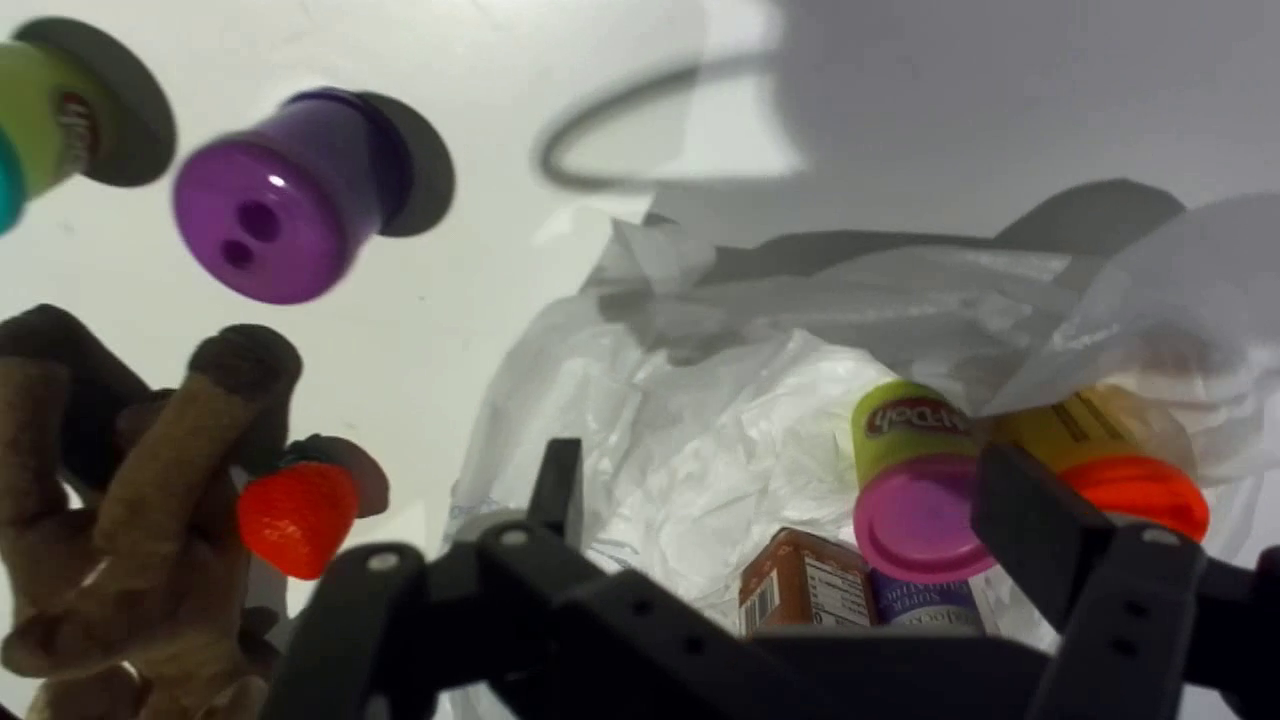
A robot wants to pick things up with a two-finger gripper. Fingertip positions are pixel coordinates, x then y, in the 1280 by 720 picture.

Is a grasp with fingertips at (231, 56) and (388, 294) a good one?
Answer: Yes

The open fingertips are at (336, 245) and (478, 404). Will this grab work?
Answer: No

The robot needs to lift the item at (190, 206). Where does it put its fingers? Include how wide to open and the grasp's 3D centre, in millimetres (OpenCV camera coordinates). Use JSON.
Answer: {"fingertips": [[210, 86], [392, 279]], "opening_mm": 69, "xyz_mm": [-97, -50, 212]}

